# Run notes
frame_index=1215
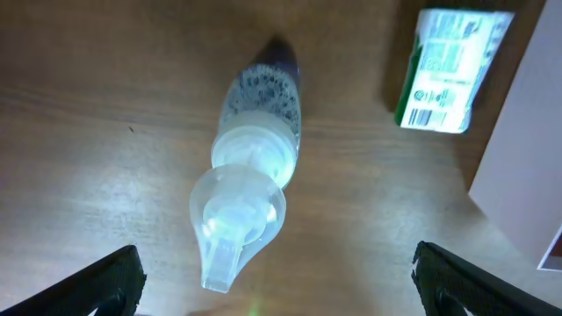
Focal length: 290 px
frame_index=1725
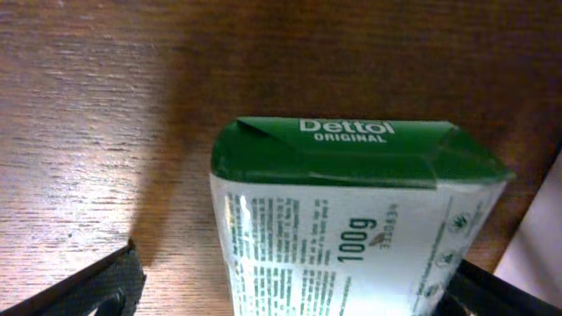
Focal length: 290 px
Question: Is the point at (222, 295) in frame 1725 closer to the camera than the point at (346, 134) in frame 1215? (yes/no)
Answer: yes

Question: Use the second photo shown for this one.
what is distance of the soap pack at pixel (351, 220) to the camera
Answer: 0.050 metres

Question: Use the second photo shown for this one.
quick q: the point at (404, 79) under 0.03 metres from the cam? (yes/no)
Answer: no

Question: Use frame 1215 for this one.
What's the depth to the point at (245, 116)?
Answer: 0.138 metres

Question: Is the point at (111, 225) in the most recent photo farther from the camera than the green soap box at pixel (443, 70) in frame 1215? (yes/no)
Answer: no

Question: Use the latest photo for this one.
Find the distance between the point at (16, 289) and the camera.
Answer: 0.105 metres

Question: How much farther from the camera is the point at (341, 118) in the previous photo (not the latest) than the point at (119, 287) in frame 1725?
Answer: 0.173 metres

